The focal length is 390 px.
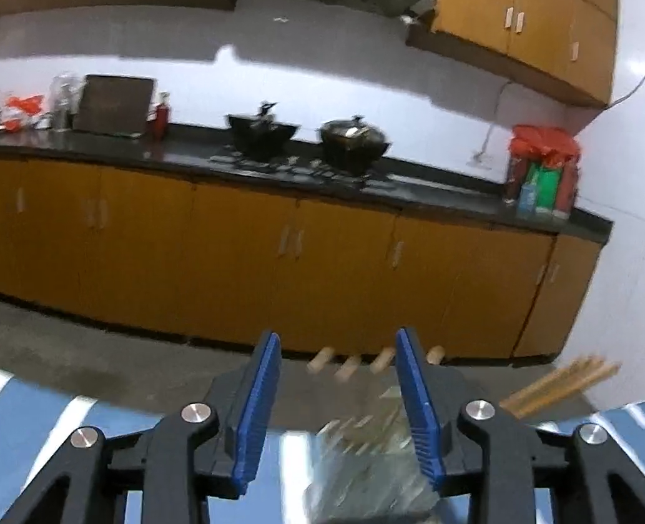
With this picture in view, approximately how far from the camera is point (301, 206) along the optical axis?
4.505 feet

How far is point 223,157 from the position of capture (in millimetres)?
1484

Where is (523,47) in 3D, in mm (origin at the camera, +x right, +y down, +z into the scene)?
(932, -988, 1410)

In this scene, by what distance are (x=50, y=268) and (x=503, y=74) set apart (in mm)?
2398

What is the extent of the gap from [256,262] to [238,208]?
0.21 meters

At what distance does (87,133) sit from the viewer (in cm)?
157.1

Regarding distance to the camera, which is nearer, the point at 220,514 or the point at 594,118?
the point at 220,514

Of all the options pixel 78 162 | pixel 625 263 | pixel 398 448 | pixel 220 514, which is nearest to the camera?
pixel 398 448

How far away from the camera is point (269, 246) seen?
4.642 feet

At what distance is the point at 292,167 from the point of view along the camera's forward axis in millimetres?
1473

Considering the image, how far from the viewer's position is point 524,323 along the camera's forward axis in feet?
5.56

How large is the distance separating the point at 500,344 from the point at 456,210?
29.68 inches

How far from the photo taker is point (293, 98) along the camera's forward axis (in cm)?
175.1

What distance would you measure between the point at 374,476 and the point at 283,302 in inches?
48.81

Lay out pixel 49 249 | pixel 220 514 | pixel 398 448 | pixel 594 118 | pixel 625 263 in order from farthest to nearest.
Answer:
pixel 594 118 > pixel 625 263 > pixel 49 249 > pixel 220 514 > pixel 398 448

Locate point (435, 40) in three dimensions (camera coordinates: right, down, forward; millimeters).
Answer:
(520, -1023, 1522)

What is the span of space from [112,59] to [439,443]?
2133mm

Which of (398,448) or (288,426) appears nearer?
(398,448)

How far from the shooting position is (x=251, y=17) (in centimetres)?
158.4

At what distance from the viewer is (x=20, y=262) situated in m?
1.31

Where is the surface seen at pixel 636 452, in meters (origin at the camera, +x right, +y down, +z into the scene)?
(0.517, 0.331, 0.421)

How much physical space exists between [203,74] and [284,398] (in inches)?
59.31

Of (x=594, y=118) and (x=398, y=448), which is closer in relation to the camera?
(x=398, y=448)
